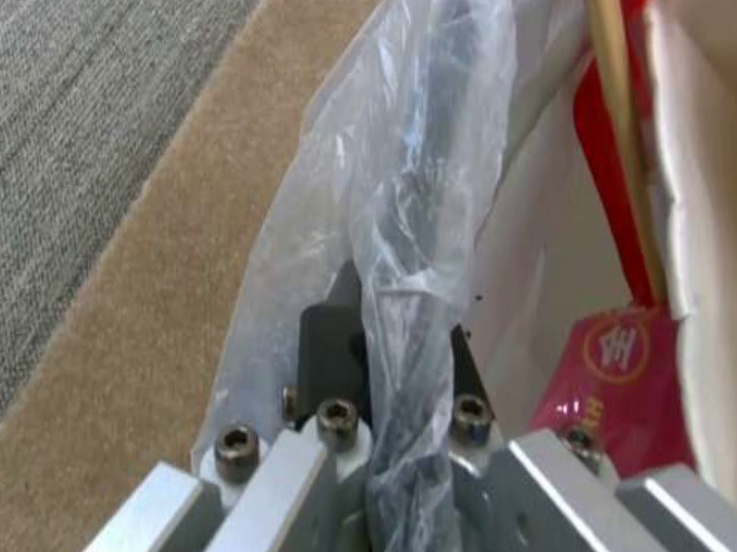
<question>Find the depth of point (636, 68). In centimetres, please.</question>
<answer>12.0cm</answer>
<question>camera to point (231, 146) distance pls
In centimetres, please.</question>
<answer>48.3cm</answer>
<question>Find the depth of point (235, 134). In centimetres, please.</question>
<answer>49.0cm</answer>
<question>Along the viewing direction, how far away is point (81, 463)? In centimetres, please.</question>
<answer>34.6cm</answer>
